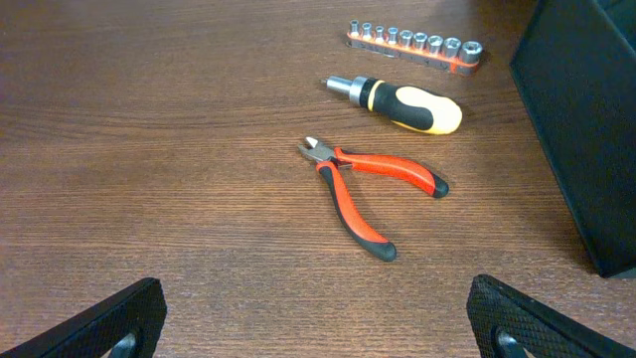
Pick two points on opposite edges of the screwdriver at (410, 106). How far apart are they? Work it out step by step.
Actual span ≈ 11.2 cm
Opposite edges: (327, 78), (459, 124)
Span in the image = √((459 - 327)² + (124 - 78)²) = 140 px
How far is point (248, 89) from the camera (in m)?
0.30
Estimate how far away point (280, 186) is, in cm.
23.8
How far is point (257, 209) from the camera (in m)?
0.23
